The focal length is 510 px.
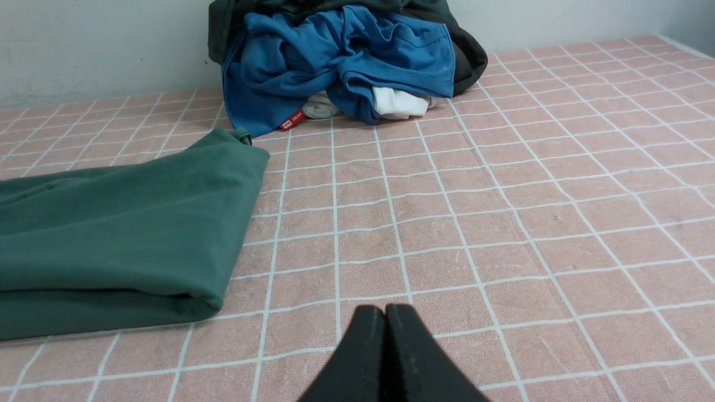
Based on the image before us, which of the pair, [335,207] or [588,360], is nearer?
[588,360]

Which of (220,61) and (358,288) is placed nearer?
(358,288)

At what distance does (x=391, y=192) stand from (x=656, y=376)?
0.24 metres

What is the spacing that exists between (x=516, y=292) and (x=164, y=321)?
0.23 metres

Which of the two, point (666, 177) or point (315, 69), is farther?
point (315, 69)

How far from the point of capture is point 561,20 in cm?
73.4

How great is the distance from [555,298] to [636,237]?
0.09m

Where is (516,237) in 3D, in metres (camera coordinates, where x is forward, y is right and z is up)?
(0.378, 0.111, -0.020)

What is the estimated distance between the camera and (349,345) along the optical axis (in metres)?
0.09

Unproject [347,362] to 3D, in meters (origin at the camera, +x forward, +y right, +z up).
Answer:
(0.087, -0.003, -0.026)

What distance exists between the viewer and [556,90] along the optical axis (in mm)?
609

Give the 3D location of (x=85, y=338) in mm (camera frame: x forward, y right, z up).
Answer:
(329, -182, -83)

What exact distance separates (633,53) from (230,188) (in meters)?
0.59

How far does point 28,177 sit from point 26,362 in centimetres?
30.1

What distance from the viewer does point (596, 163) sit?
458 millimetres

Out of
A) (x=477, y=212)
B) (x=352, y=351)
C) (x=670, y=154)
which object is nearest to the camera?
(x=352, y=351)

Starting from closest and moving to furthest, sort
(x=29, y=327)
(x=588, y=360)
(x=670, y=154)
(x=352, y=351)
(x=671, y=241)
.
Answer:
(x=352, y=351) < (x=588, y=360) < (x=29, y=327) < (x=671, y=241) < (x=670, y=154)

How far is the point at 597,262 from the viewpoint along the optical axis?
1.136 ft

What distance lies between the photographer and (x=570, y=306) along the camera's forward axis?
0.32 m

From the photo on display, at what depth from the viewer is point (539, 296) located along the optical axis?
324mm

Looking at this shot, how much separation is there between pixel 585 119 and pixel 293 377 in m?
0.41

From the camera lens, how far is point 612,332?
11.59 inches

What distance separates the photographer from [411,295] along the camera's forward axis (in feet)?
1.09
